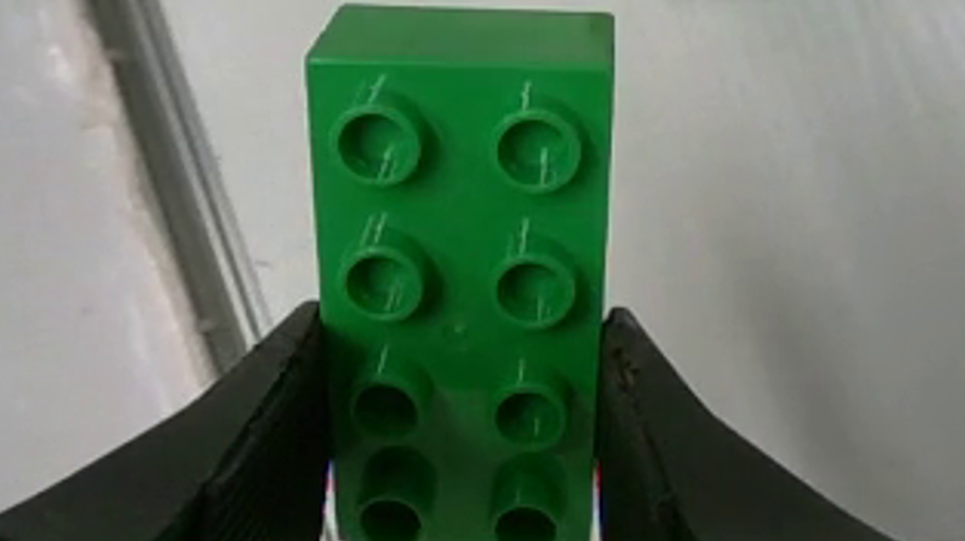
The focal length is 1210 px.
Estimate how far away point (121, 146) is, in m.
0.385
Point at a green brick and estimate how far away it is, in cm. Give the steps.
Position in the image: (462, 170)
Edges: (320, 279), (603, 288)
Span in the image = sqrt((603 - 320)**2 + (288 - 279)**2) = 283 px
Physical span ~ 3.0 cm
Distance = focal length * physical span / span in the image = 1210 * 3.0 / 283 = 12.8 cm
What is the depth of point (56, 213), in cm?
41.0
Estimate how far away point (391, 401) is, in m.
0.137
